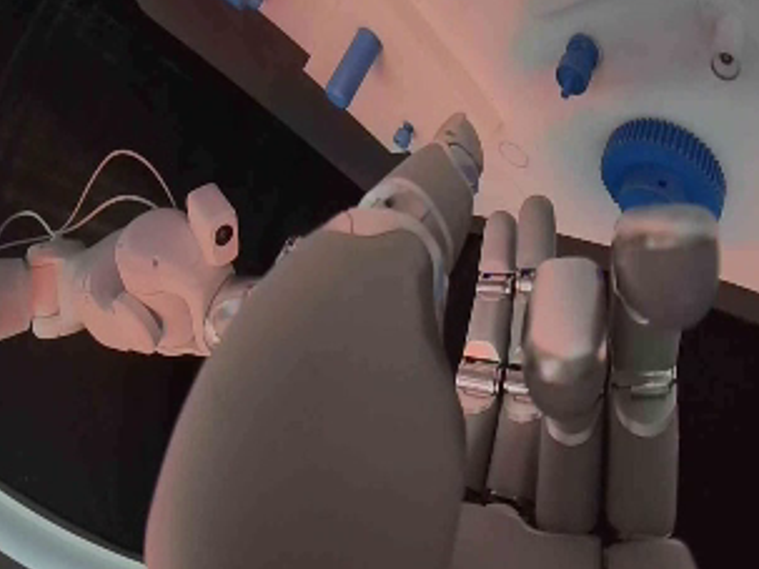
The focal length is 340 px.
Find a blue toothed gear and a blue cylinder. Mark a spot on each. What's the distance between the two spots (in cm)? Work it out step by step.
Blue toothed gear: at (650, 161), depth ≈ 12.5 cm
Blue cylinder: at (364, 48), depth ≈ 16.5 cm
Difference across the image ≈ 14.5 cm
Depth difference = 16.5 - 12.5 = 4.0 cm
Distance = sqrt(difference across the image^2 + depth difference^2) = sqrt(14.5^2 + 4.0^2) = 15.0 cm
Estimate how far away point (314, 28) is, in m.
0.205
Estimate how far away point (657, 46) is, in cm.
9.2
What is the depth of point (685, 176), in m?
0.114
